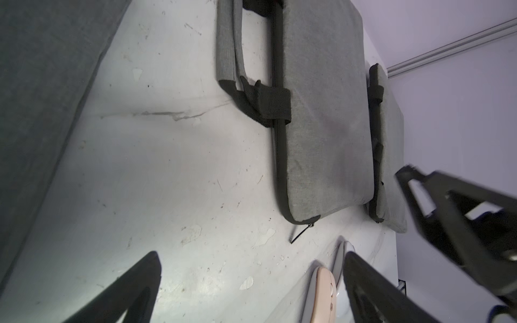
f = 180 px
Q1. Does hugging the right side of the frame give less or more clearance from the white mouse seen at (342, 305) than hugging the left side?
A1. less

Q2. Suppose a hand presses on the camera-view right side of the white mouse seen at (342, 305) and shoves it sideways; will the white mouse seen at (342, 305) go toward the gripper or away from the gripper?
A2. toward the gripper

